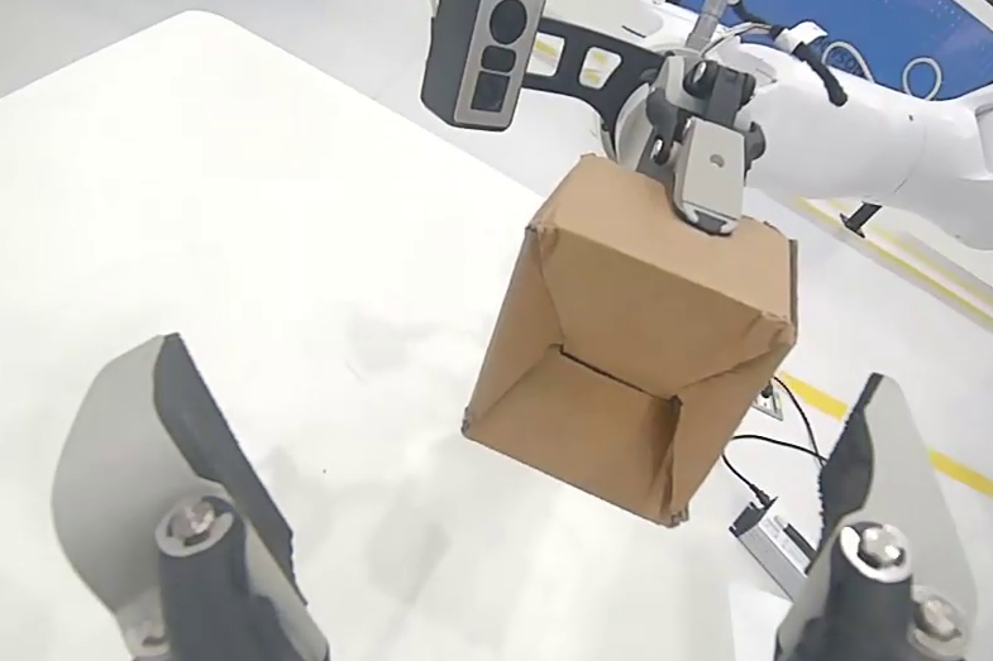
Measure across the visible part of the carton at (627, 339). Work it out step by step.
True size ≈ 7.6 cm
Edges: (508, 289), (757, 393)
Size in pixels = √((757 - 508)² + (393 - 289)²) = 270 px
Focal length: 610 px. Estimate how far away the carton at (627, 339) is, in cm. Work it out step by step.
Depth = focal length × true size / size in pixels = 610 × 7.6 / 270 = 17.2 cm
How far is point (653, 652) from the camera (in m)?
0.375
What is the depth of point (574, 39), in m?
0.291
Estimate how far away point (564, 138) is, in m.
2.334
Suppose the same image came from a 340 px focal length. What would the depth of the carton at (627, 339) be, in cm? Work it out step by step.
Depth = focal length × true size / size in pixels = 340 × 7.6 / 270 = 9.6 cm
